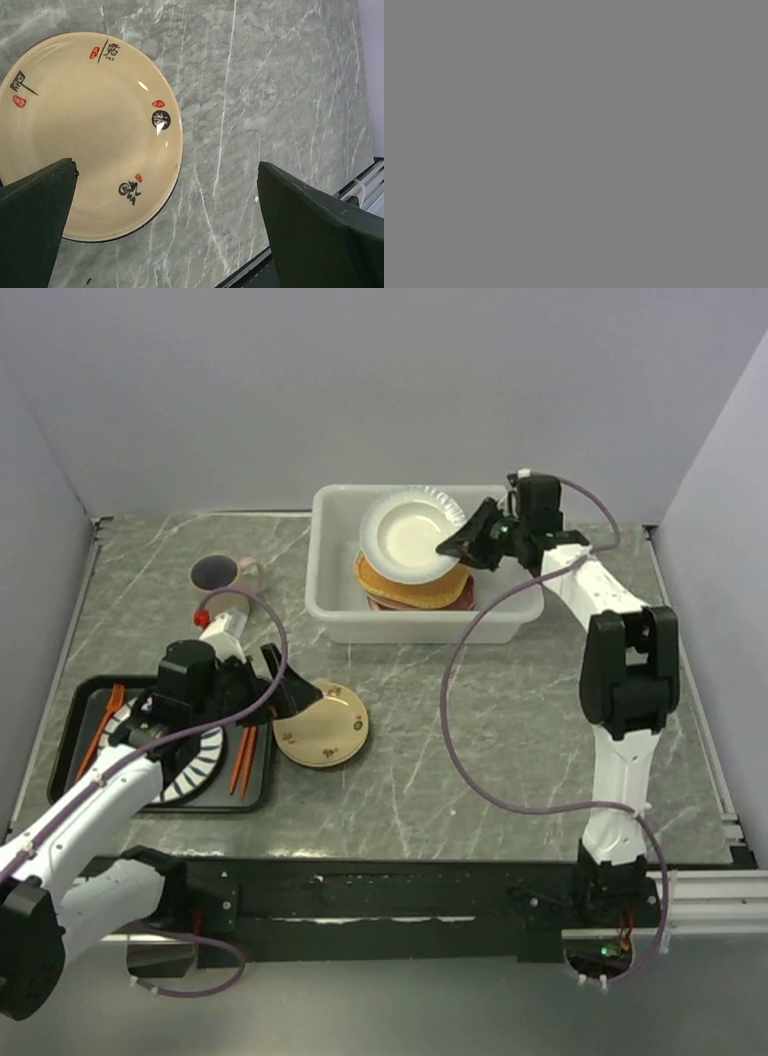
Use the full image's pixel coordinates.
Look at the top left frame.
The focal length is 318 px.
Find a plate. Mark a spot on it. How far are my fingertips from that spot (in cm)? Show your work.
Where the fingertips would meet: at (165, 167), depth: about 14.9 cm
Plate: at (87, 132), depth: about 24.6 cm
Ahead = object depth - fingertip depth = 24.6 - 14.9 = 9.7 cm
Right of the fingertips: about -6.5 cm
Down from the fingertips: about -1.6 cm
Total distance = sqrt(ahead^2 + right^2 + down^2) = sqrt(9.7^2 + (-6.5)^2 + (-1.6)^2) = 11.8 cm
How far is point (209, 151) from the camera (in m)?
0.362
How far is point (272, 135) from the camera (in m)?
0.442
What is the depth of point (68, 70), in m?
0.235
